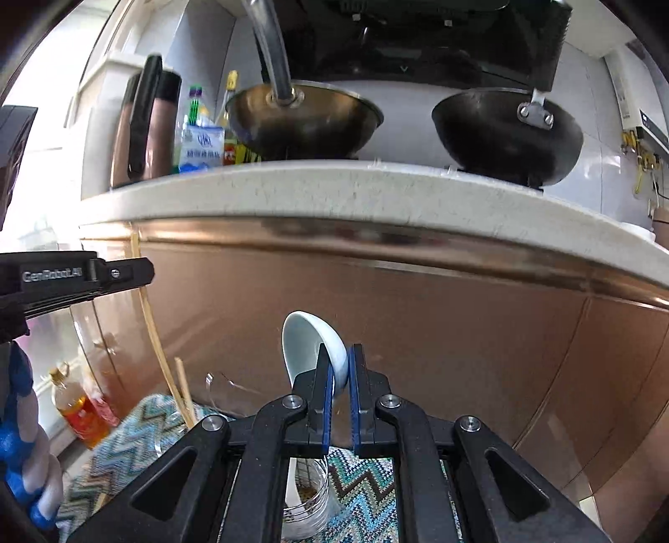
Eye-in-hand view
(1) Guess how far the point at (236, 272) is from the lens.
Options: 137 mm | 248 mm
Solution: 248 mm
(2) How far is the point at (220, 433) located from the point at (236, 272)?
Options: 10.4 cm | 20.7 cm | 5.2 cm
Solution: 20.7 cm
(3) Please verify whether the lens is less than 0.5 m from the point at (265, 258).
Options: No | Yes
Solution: Yes
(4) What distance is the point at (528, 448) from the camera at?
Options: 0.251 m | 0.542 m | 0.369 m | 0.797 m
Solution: 0.251 m
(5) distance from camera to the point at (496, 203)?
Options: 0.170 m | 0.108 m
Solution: 0.170 m
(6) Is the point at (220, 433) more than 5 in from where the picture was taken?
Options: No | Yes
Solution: No
